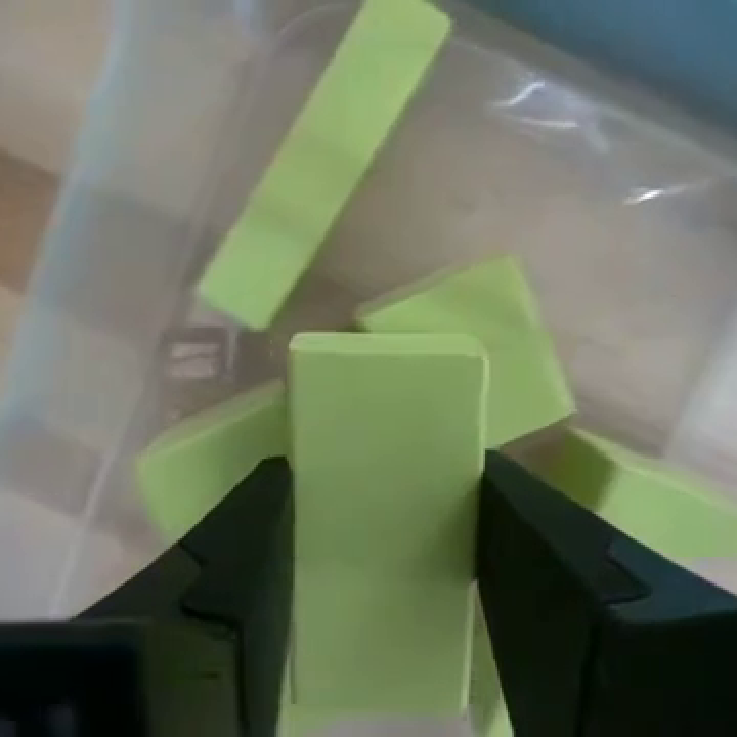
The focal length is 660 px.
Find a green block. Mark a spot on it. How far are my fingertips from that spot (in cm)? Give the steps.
Where the fingertips would meet: pixel (379, 484), depth ≈ 10.9 cm
Green block: pixel (396, 33), depth ≈ 10.7 cm
Forward = object depth - fingertip depth = 10.7 - 10.9 = -0.2 cm
Right of the fingertips ≈ 0.3 cm
Down from the fingertips ≈ -7.3 cm
Distance = √(forward² + right² + down²) = √((-0.2)² + 0.3² + (-7.3)²) = 7.3 cm
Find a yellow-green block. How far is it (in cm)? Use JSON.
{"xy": [387, 389], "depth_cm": 9.3}
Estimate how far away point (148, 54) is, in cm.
14.1
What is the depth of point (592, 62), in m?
0.137
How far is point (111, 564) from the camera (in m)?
0.160
